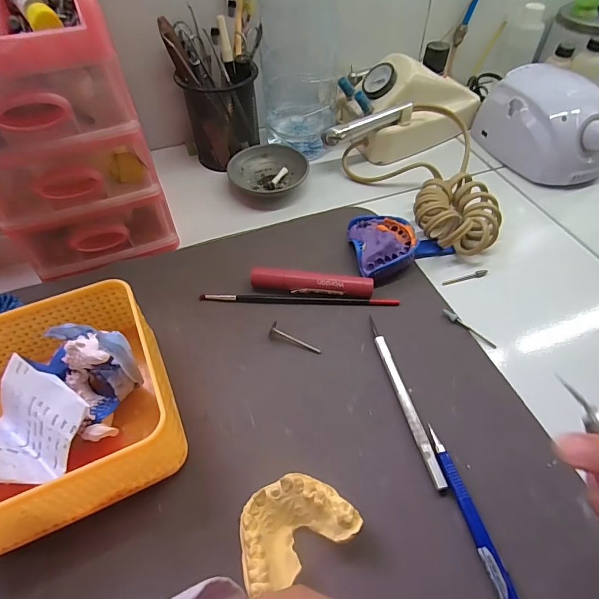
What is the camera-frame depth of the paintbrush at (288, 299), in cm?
34.8
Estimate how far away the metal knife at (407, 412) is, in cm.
29.1
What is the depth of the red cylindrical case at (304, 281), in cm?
35.0
